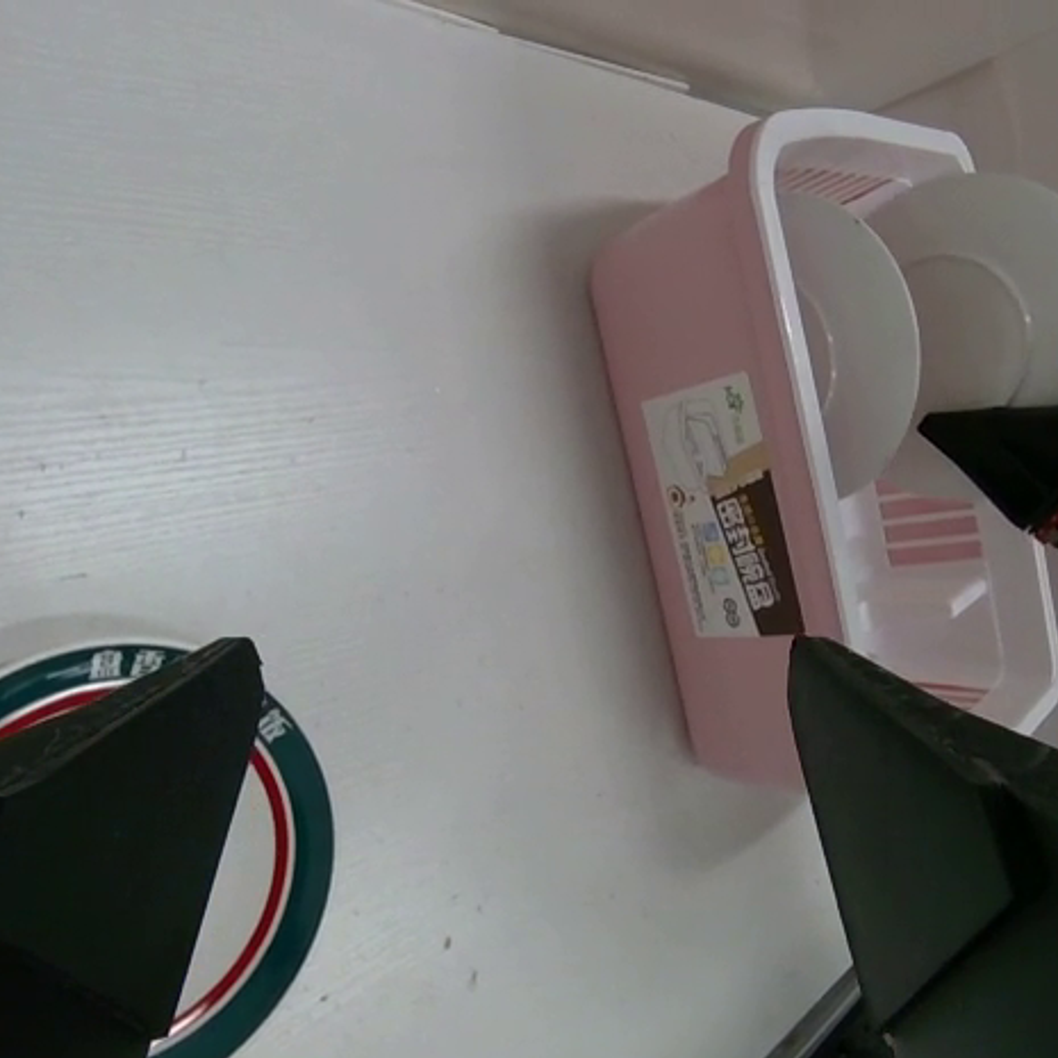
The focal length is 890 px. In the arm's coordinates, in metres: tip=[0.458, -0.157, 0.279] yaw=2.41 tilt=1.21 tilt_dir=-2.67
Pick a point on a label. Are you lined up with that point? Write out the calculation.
Label: pixel (711, 453)
Spot straight below the gripper: (65, 690)
Error right in the image ≈ 0.308 m
Error up in the image ≈ 0.138 m
Image right, in the arm's axes = (cos(yaw), sin(yaw)) = (cos(2.41), sin(2.41)) = (-0.744, 0.668)
Image up, in the arm's axes = (-sin(yaw), cos(yaw)) = (-0.668, -0.744)
Move = error right * image right + error up * image up = 0.308 * (-0.744, 0.668) + 0.138 * (-0.668, -0.744) = (-0.321, 0.103) m
Target = tip + move = (0.458, -0.157) + (-0.321, 0.103) = (0.137, -0.054) m
Distance to move = sqrt((-0.321)^2 + 0.103^2) = 0.337 m
Lined up (within 0.02 m)? 0.337 >= 0.02, so no
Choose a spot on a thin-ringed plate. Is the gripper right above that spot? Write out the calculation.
Thin-ringed plate: pixel (269, 888)
Spot straight below the gripper: (65, 690)
Error right in the image ≈ 0.086 m
Error up in the image ≈ -0.083 m
Image right, in the arm's axes = (cos(yaw), sin(yaw)) = (cos(2.41), sin(2.41)) = (-0.744, 0.668)
Image up, in the arm's axes = (-sin(yaw), cos(yaw)) = (-0.668, -0.744)
Move = error right * image right + error up * image up = 0.086 * (-0.744, 0.668) + (-0.083) * (-0.668, -0.744) = (-0.009, 0.119) m
Target = tip + move = (0.458, -0.157) + (-0.009, 0.119) = (0.449, -0.038) m
Distance to move = sqrt((-0.009)^2 + 0.119^2) = 0.119 m
Lined up (within 0.02 m)? 0.119 >= 0.02, so no
